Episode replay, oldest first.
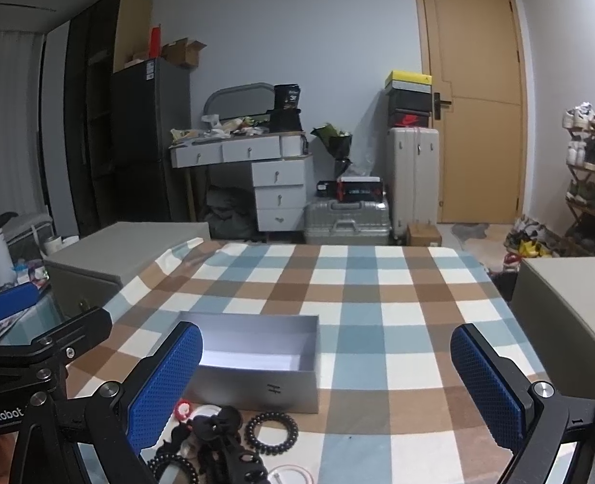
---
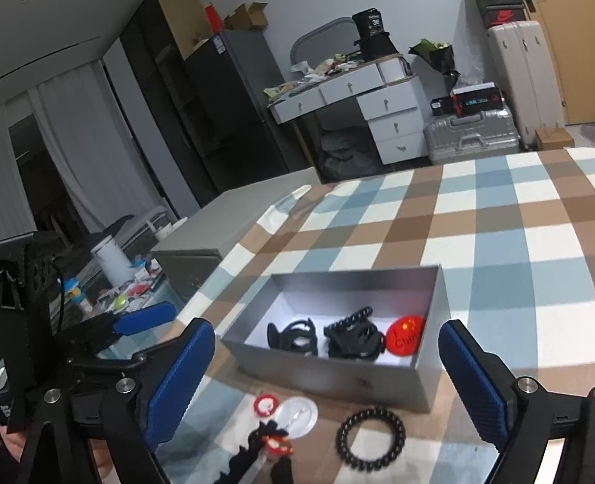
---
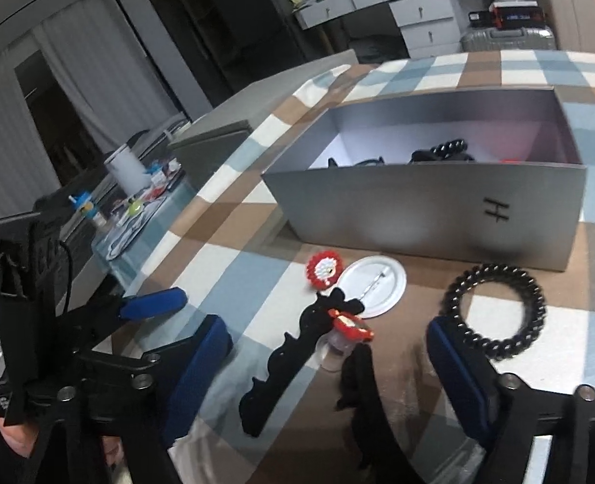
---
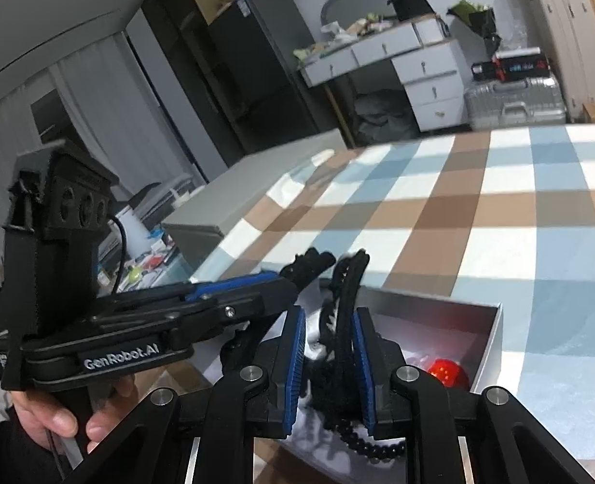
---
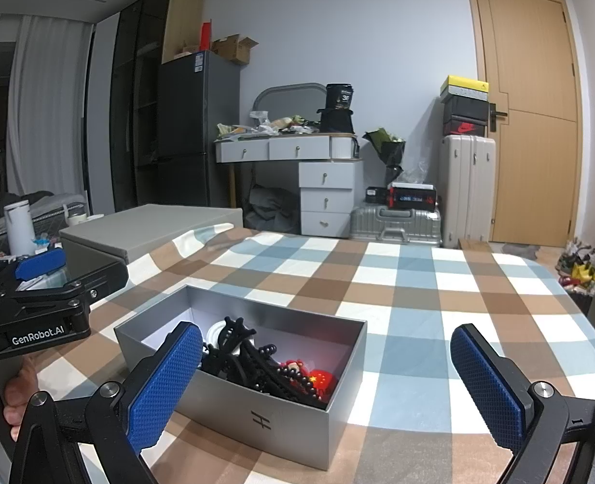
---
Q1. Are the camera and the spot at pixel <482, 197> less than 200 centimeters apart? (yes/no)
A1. Yes

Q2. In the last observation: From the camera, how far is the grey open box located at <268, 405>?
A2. 15.1 centimeters

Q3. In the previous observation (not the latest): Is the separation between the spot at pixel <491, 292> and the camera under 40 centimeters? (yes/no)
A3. Yes

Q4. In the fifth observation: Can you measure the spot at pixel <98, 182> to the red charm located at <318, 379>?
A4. 321.4 centimeters

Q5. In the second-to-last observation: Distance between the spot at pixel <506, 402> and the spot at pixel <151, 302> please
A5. 18.7 centimeters

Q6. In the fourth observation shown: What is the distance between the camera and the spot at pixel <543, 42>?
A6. 89.2 centimeters

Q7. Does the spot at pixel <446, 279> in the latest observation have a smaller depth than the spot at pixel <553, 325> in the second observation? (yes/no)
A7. No

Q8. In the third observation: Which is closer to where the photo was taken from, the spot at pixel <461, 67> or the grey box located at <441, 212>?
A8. The grey box located at <441, 212>

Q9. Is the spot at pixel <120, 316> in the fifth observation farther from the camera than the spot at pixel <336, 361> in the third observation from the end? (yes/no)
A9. Yes

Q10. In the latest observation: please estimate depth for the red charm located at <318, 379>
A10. 22.7 centimeters

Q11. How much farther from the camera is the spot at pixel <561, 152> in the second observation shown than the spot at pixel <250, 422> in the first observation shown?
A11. 9.7 centimeters

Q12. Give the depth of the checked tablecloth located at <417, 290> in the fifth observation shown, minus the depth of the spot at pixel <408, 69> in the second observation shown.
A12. -110.2 centimeters

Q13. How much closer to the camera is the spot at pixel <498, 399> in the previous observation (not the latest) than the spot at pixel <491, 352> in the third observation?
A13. 4.4 centimeters

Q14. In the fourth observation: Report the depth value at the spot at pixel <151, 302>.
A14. 17.1 centimeters

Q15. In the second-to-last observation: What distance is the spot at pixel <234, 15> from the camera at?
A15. 160.1 centimeters

